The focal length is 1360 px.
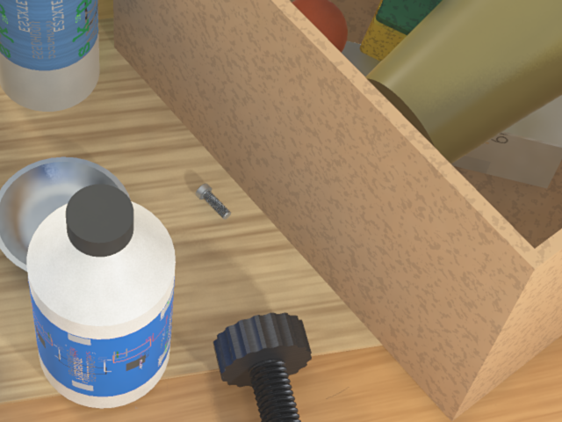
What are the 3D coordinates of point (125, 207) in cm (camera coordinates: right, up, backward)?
(-6.9, 0.1, -60.1)

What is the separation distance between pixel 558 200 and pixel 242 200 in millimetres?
183

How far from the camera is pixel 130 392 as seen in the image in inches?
27.25

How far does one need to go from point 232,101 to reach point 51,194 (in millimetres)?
118

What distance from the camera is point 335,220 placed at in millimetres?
698

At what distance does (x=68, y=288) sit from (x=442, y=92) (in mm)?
199

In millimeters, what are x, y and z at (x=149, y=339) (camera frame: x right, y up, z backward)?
(-63, -62, -653)

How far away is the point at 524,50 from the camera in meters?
0.657

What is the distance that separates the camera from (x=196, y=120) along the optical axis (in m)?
0.776

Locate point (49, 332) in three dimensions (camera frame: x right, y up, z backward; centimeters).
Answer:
(-11.0, -5.8, -64.4)

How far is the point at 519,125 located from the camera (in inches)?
29.90

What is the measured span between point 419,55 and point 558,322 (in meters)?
0.161

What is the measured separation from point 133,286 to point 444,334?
0.158 m

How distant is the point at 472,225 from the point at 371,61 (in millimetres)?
205

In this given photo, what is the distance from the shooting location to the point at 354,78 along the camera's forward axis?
2.005ft

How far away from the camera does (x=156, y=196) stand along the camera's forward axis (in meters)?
0.768

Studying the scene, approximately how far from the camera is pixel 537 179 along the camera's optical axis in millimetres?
786

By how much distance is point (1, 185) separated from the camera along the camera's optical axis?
0.762 meters
